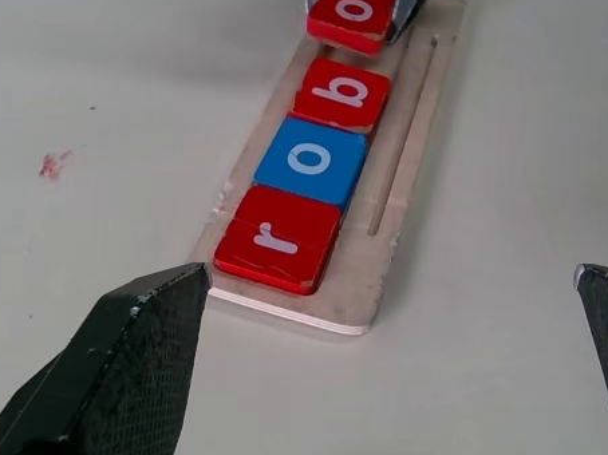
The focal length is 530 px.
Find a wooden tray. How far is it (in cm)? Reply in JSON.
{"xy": [342, 307], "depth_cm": 16.1}
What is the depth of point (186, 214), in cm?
18.1
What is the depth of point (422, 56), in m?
0.221
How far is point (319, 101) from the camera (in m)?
0.198
